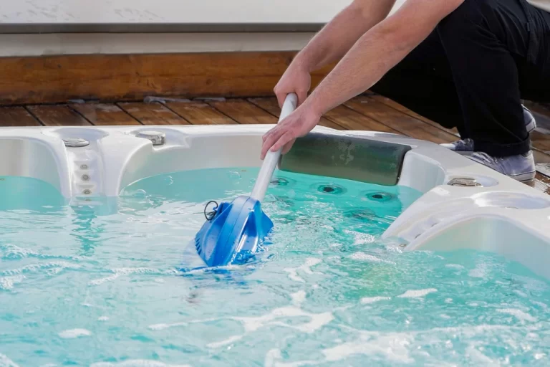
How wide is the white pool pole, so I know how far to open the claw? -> approximately 4 centimetres
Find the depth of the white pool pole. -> approximately 365 centimetres
